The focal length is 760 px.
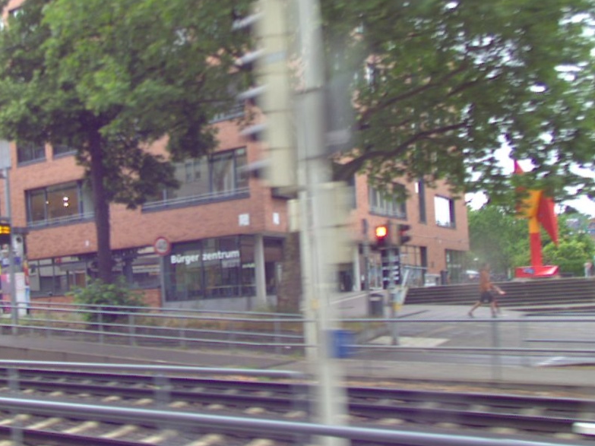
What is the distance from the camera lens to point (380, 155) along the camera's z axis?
72.6ft

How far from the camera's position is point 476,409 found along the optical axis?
35.1 ft

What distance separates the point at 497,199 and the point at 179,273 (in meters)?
17.5

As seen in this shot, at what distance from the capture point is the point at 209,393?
12.4 m

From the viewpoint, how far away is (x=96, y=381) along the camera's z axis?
543 inches

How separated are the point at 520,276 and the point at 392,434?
2957 centimetres

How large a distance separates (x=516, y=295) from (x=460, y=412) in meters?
23.7

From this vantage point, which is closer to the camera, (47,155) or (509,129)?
(509,129)

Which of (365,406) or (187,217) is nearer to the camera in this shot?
(365,406)

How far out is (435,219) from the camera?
5591 centimetres

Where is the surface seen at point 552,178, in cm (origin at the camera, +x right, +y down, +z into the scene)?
(622, -102, 2073)

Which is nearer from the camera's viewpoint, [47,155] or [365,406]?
[365,406]

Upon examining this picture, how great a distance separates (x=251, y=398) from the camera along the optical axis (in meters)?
11.9

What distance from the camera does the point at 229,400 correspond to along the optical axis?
424 inches

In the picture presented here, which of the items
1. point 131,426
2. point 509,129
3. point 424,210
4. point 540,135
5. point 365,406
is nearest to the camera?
point 131,426

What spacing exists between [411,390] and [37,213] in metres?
40.4

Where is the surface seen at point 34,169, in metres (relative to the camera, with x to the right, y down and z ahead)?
(-14.02, -2.92, 39.37)

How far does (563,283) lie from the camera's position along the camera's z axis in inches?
1320

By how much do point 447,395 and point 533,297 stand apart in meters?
23.0

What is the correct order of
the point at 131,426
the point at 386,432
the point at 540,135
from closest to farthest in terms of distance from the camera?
1. the point at 386,432
2. the point at 131,426
3. the point at 540,135

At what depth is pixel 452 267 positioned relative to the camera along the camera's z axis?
197 feet

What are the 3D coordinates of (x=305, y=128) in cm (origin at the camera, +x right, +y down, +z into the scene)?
(3, -65, 561)

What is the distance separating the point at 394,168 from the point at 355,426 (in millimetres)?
18195
